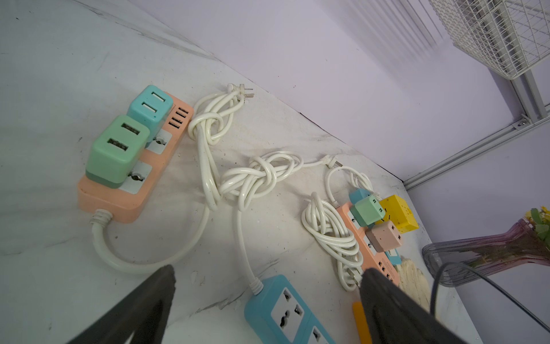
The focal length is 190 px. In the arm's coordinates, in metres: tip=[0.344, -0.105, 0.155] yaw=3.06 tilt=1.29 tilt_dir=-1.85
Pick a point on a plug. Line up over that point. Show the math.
Plug: pixel (119, 146)
Where the gripper would land: (186, 319)
Error right in the picture ≈ -0.101 m
Error up in the picture ≈ 0.086 m
Picture right, in the arm's axes = (cos(yaw), sin(yaw)) = (cos(3.06), sin(3.06)) = (-0.997, 0.082)
Picture up, in the arm's axes = (-sin(yaw), cos(yaw)) = (-0.082, -0.997)
Move = error right × picture right + error up × picture up = -0.101 × (-0.997, 0.082) + 0.086 × (-0.082, -0.997) = (0.094, -0.094) m
New position = tip + move = (0.344, -0.105) + (0.094, -0.094) = (0.438, -0.199) m
Length of the move = √(0.094² + (-0.094)²) = 0.133 m
Already lined up (within 0.02 m)? 0.133 ≥ 0.02, so no
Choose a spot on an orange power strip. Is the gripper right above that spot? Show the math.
Orange power strip: pixel (125, 203)
Where the gripper would land: (186, 319)
Error right in the picture ≈ -0.085 m
Error up in the picture ≈ 0.068 m
Picture right, in the arm's axes = (cos(yaw), sin(yaw)) = (cos(3.06), sin(3.06)) = (-0.997, 0.082)
Picture up, in the arm's axes = (-sin(yaw), cos(yaw)) = (-0.082, -0.997)
Move = error right × picture right + error up × picture up = -0.085 × (-0.997, 0.082) + 0.068 × (-0.082, -0.997) = (0.079, -0.075) m
New position = tip + move = (0.344, -0.105) + (0.079, -0.075) = (0.423, -0.180) m
Length of the move = √(0.079² + (-0.075)²) = 0.109 m
Lined up (within 0.02 m)? 0.109 ≥ 0.02, so no
